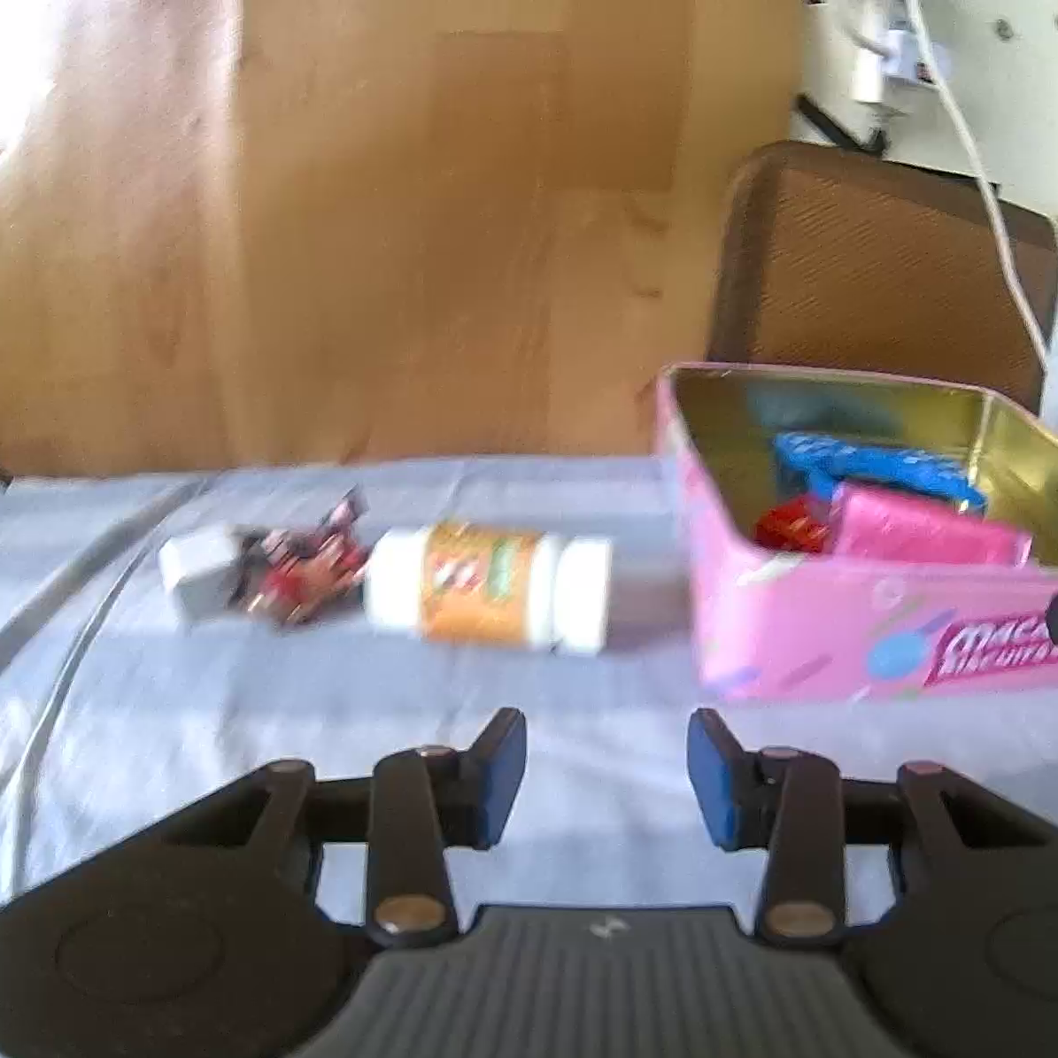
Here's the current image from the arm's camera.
Q1. Find the distance between the pink tin and the camera. Roughly is fine.
A1. 25 centimeters

Q2. Wider than 10 centimeters? I mean the orange label. Write 1 for yes and 0 for no.
A2. 0

Q3. How far is the pink tin near (784, 625) located from the orange label near (474, 569)? Roughly is fine.
A3. 13 centimeters

Q4. what depth is the orange label at
Roughly is fine.
A4. 27 centimeters

